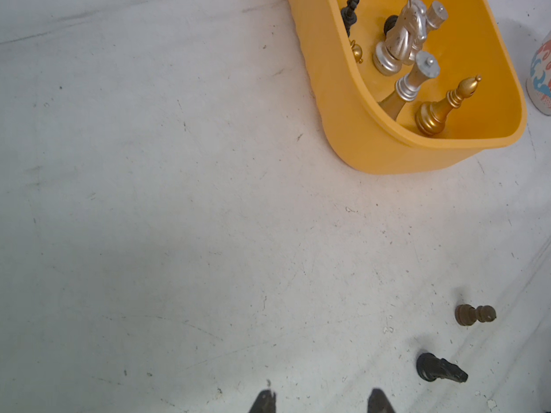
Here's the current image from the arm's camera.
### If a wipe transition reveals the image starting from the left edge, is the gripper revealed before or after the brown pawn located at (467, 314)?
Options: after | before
before

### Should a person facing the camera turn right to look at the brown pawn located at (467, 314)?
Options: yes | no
no

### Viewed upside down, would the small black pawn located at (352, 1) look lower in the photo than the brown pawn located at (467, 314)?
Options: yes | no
yes

